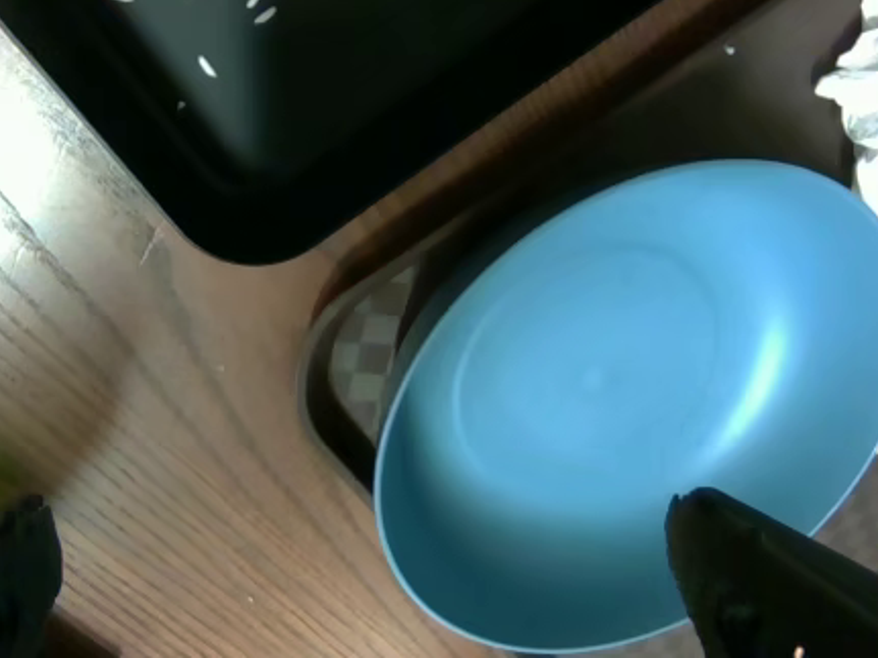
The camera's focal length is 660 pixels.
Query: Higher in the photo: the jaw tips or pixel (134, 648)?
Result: the jaw tips
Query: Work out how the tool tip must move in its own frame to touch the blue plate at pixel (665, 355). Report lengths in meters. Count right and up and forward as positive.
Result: [0.125, -0.070, 0.161]
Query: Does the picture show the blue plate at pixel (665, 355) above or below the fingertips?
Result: above
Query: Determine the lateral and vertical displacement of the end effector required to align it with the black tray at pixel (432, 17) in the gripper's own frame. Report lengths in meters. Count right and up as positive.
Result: [0.022, 0.059]
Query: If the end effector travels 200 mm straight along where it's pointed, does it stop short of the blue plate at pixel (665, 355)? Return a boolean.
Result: false
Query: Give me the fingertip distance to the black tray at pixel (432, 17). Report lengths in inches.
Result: 6.3
